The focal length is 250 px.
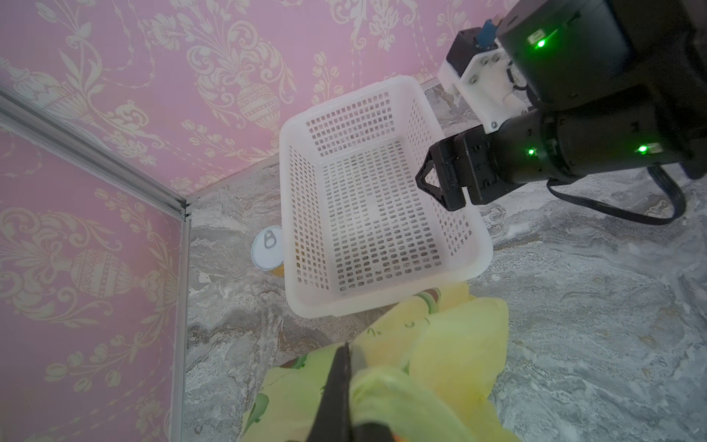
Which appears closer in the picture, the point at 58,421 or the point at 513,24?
the point at 513,24

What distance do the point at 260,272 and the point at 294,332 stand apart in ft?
0.424

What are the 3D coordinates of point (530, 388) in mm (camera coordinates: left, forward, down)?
(-221, 305, 198)

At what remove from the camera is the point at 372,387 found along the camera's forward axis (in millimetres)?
72

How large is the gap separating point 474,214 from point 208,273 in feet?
1.641

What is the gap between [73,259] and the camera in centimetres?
40.2

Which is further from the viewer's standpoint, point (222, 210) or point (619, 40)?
point (222, 210)

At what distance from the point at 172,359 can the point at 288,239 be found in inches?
15.17

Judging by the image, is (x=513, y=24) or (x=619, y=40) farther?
(x=513, y=24)

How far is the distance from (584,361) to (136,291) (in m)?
0.724

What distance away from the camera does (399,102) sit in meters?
0.473

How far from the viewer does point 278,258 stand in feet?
1.340

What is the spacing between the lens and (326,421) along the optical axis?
6.1 cm

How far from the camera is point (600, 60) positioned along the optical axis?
0.420ft

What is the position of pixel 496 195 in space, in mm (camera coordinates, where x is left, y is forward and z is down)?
(-138, 234, -19)

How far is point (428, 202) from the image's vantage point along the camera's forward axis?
43.9cm

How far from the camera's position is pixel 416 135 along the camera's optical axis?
1.495 ft
